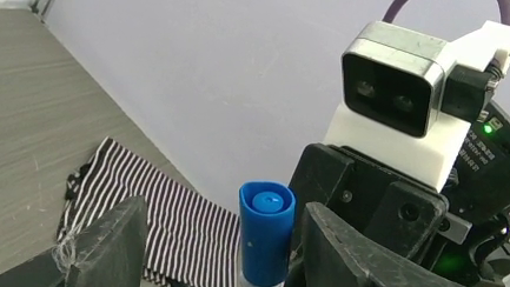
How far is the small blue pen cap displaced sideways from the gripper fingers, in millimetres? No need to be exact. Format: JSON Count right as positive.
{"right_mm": 14}
